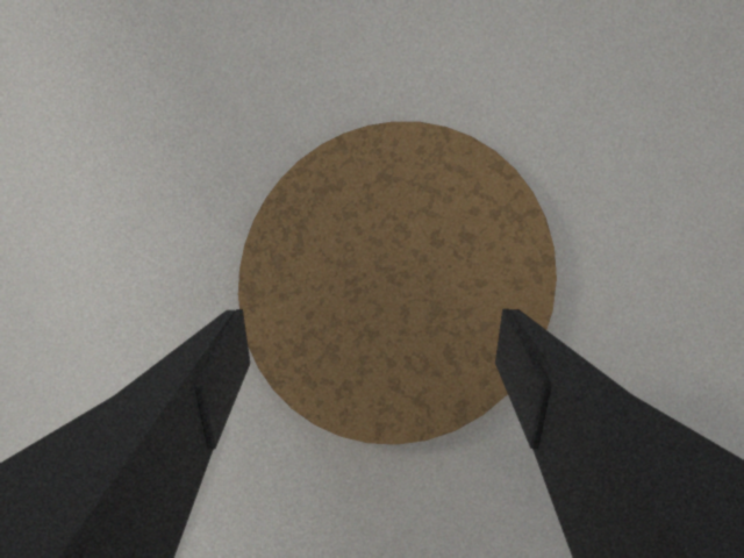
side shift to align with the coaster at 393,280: 0.006m to the right
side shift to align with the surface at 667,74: 0.085m to the right
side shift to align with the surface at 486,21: 0.038m to the right
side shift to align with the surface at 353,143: 0.006m to the left
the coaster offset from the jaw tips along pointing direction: 0.031m
